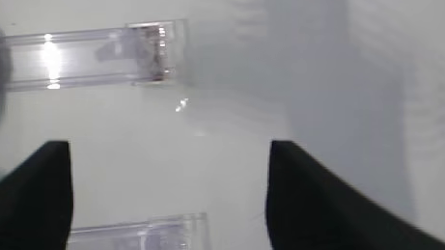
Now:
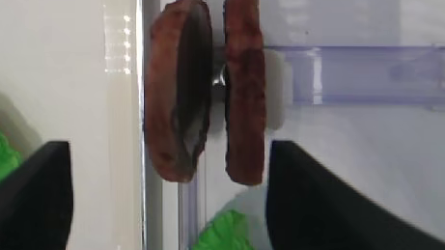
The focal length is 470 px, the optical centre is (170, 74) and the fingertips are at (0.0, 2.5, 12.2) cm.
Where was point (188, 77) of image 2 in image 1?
out of view
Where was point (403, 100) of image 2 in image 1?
[108, 79]
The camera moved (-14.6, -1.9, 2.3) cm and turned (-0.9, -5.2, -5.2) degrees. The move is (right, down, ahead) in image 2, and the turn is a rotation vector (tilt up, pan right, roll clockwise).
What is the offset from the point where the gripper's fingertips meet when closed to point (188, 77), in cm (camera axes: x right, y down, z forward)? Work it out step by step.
Same point in image 1: out of view, so can't triangulate
Depth by eye ~ 20.8 cm
Right of the camera = (x - centre x) * depth / focal length = (188 - 170) * 20.8 / 470 = 0.8 cm
Down from the camera = (y - centre y) * depth / focal length = (77 - 74) * 20.8 / 470 = 0.1 cm
Offset = (right, down, depth) - fingertips = (0.8, 0.1, 20.8) - (0.0, 2.5, 12.2) = (0.8, -2.4, 8.6) cm
Between the fingers? no
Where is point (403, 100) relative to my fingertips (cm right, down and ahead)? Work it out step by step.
Same point in image 1: (108, 79)
Lens distortion: small
Without the rotation = (108, 79) rotated by (0.9, 5.2, 5.2) degrees = (151, 68)
Parallax in x = 151 - 403 = -252 px
Pixels from centre = 151 - 170 = -19 px
Depth = (focal length * move right - pixels from centre * move ahead) / parallax = (470 * (-14.6) - (-19) * 2.3) / (-252) = (-6862 - (-43.7)) / (-252) = -6818.3 / (-252) = 27.1 cm
Right of the camera = (x - centre x) * depth / focal length = (403 - 170) * 27.1 / 470 = 13.4 cm
Down from the camera = (y - centre y) * depth / focal length = (100 - 74) * 27.1 / 470 = 1.5 cm
Offset = (right, down, depth) - fingertips = (13.4, 1.5, 27.1) - (0.0, 2.5, 12.2) = (13.4, -1.0, 14.9) cm
Between the fingers? no
